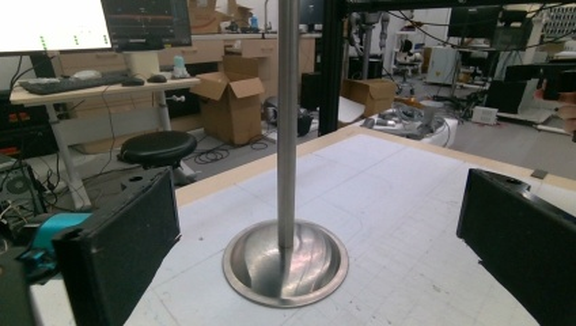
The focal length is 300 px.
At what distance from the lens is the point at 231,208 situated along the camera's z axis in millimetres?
454

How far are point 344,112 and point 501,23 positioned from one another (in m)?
2.265

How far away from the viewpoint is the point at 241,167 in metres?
0.592

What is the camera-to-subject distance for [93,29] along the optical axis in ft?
5.010

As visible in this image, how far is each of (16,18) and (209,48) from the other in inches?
62.06

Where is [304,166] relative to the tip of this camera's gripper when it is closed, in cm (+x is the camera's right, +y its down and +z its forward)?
(2.4, -0.1, 47.7)

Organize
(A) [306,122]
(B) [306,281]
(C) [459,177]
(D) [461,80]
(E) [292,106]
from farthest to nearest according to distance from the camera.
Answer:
(D) [461,80] → (A) [306,122] → (C) [459,177] → (B) [306,281] → (E) [292,106]

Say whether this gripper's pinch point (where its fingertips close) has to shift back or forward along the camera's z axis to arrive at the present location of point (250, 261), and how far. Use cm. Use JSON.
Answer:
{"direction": "forward", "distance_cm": 22.8}

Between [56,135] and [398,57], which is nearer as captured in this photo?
[56,135]

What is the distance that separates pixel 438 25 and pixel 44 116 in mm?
4122

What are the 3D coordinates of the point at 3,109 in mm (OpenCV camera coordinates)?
(-2044, -386, 2104)

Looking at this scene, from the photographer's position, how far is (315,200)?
0.475 metres

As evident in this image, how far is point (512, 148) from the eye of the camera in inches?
95.35

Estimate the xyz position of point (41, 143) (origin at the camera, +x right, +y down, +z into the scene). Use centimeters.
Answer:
(-189.7, -15.2, 224.7)

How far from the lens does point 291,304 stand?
292 mm

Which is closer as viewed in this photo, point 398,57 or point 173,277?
point 173,277

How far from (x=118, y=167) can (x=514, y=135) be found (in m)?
3.398

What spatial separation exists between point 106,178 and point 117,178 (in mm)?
74

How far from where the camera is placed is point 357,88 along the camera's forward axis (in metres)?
2.895

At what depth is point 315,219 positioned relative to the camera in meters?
0.426

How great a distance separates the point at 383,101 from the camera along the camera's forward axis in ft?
9.735

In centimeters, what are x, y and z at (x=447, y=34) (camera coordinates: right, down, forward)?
(193.5, -156.1, 355.4)

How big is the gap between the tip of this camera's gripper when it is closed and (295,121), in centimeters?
18.2

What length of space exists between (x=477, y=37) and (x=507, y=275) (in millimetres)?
4270

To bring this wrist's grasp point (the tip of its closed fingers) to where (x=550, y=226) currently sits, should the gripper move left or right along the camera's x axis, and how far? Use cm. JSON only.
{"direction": "right", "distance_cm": 4.7}

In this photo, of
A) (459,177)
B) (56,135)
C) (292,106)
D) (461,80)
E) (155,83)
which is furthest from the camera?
(461,80)
